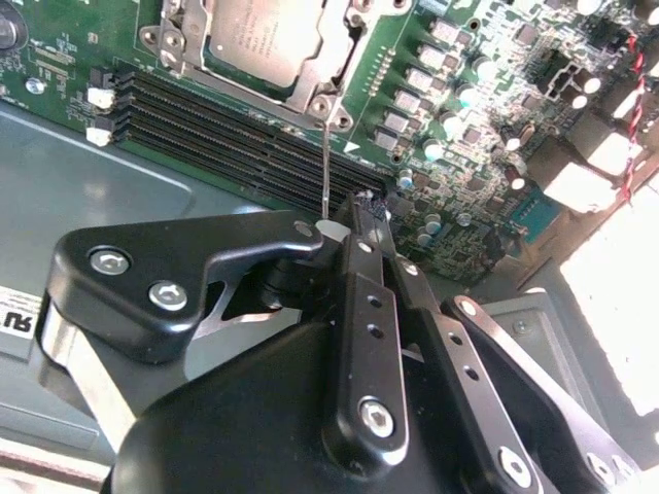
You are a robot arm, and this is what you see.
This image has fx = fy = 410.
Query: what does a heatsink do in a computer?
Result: Draws heat away from hot components
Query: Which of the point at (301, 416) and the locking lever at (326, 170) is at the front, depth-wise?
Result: The point at (301, 416).
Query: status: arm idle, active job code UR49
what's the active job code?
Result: UR49
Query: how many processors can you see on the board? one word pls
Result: One
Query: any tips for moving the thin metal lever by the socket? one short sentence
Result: Grip it near its free end and swing it gently without bending it or hitting nearby parts.
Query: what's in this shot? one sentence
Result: A black robotic gripper is reaching over a green circuit board with a processor in a metal frame and a row of long black slots.
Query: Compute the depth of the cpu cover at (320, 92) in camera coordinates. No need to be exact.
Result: 7 inches.
